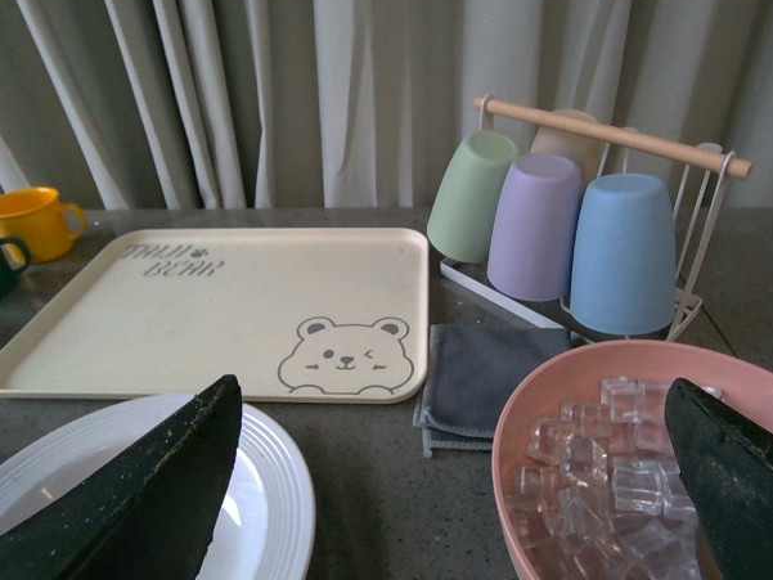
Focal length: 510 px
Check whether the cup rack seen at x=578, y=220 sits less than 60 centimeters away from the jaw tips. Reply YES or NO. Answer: YES
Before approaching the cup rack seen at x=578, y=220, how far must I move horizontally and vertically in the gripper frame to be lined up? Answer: 11.6 centimeters to the right and 8.6 centimeters down
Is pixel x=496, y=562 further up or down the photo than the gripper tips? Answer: down
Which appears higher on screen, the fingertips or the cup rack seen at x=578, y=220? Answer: the cup rack seen at x=578, y=220
